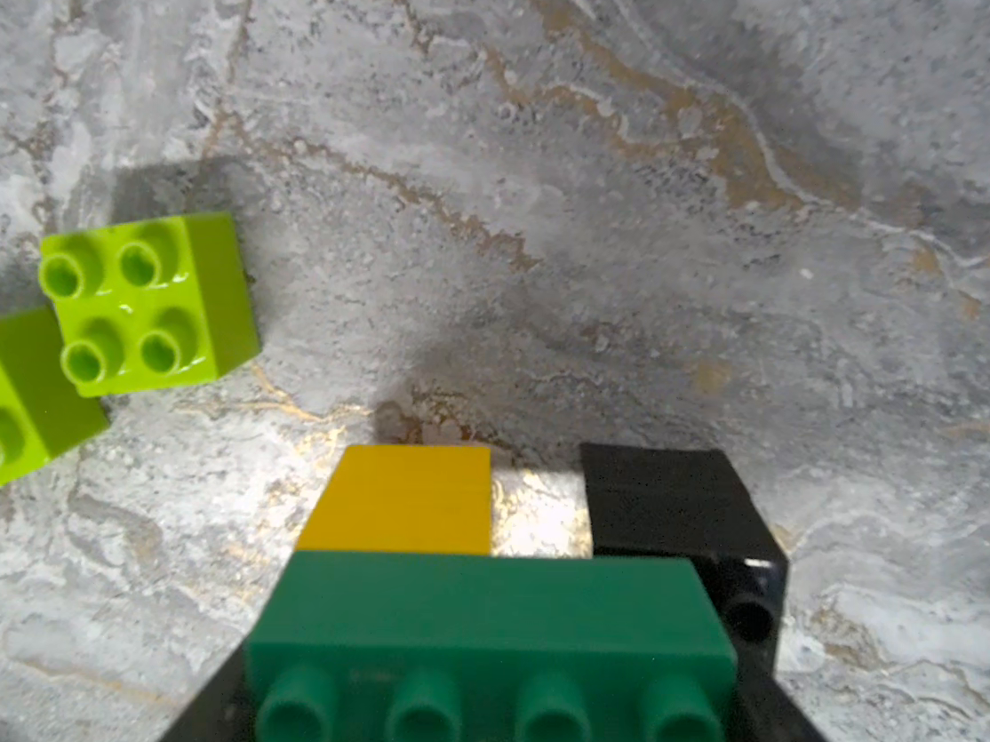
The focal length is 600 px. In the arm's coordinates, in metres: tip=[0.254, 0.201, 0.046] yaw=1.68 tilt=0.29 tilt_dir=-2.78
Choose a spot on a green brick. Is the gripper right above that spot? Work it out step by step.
Green brick: pixel (142, 284)
Going straight down, the gripper lands at: (510, 523)
Error right in the image ≈ -0.068 m
Error up in the image ≈ 0.052 m
Image right, in the arm's axes = (cos(yaw), sin(yaw)) = (cos(1.68), sin(1.68)) = (-0.109, 0.994)
Image up, in the arm's axes = (-sin(yaw), cos(yaw)) = (-0.994, -0.109)
Move = error right * image right + error up * image up = -0.068 * (-0.109, 0.994) + 0.052 * (-0.994, -0.109) = (-0.044, -0.073) m
Goal = tip + move = (0.254, 0.201) + (-0.044, -0.073) = (0.210, 0.128) m
Distance to move = sqrt((-0.044)^2 + (-0.073)^2) = 0.085 m
Lined up (within 0.02 m)? 0.085 >= 0.02, so no
